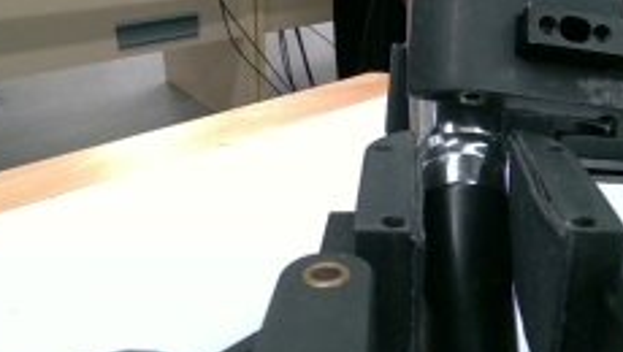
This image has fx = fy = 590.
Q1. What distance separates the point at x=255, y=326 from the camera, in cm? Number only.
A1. 31.6

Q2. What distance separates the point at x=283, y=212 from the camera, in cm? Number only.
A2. 40.6

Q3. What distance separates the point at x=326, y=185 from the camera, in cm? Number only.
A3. 43.6

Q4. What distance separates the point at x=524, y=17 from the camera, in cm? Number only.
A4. 8.5

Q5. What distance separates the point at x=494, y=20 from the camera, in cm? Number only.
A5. 8.4

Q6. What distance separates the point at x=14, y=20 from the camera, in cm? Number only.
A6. 135.3

